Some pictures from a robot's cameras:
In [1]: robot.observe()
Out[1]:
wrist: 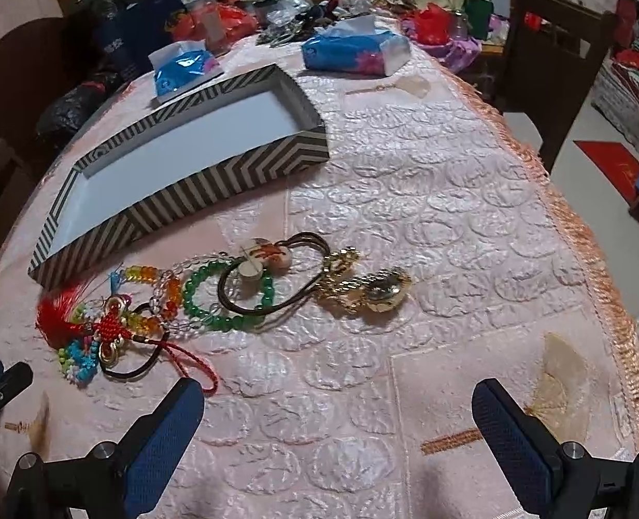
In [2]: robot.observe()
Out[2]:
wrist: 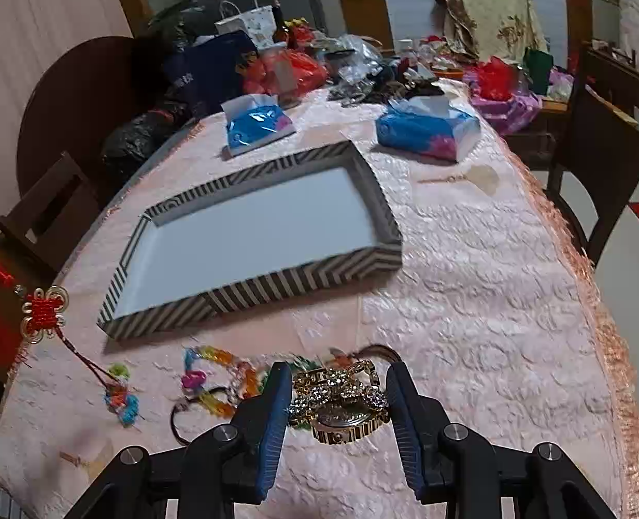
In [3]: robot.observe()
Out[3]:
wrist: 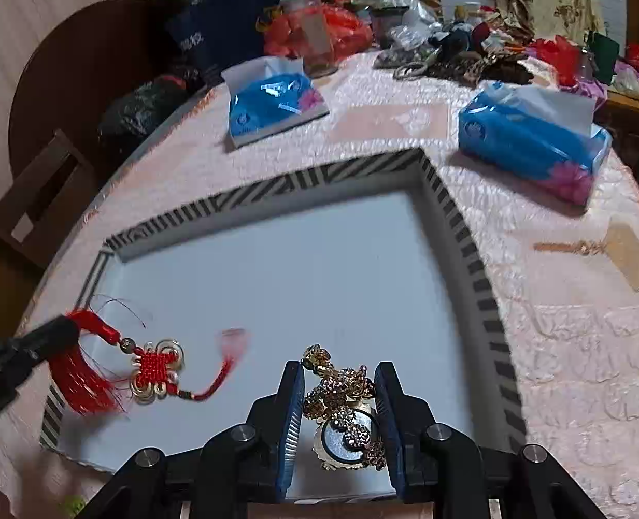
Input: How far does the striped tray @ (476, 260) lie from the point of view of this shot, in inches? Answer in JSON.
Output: {"estimate_in": 6.2}
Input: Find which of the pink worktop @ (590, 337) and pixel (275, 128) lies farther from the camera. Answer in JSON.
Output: {"estimate": "pixel (275, 128)"}
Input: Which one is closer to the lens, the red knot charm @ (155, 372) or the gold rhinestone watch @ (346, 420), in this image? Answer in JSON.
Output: {"estimate": "gold rhinestone watch"}
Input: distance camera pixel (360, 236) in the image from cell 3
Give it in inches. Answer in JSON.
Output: {"estimate_in": 9.2}
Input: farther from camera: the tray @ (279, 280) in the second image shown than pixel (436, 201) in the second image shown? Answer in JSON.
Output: {"estimate": false}
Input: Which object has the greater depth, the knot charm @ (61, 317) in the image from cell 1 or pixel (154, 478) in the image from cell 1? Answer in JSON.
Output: {"estimate": "knot charm @ (61, 317) in the image from cell 1"}
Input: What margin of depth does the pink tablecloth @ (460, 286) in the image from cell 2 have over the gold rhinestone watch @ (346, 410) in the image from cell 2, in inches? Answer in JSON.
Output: {"estimate_in": 5.8}
